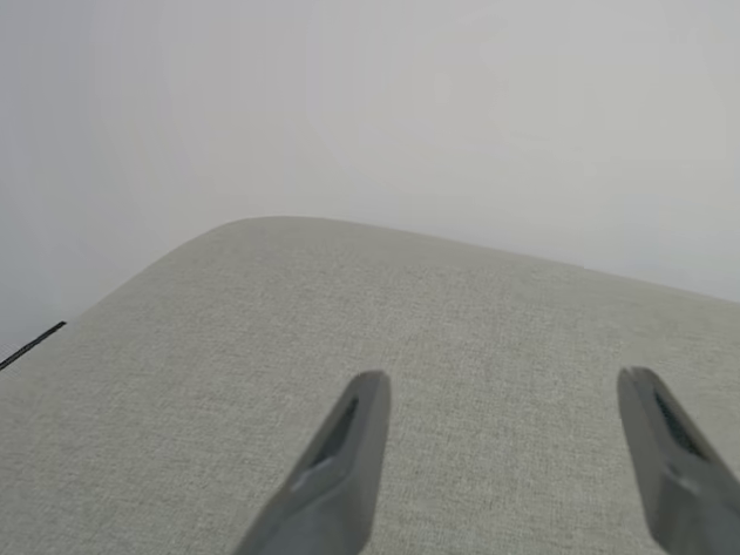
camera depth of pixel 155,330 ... 34.4 cm
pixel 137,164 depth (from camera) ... 61.9 cm
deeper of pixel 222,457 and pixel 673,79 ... Pixel 673,79
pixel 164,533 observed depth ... 22.9 cm
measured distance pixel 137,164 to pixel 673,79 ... 50.5 cm
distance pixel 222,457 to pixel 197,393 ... 4.7 cm
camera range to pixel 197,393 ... 29.7 cm
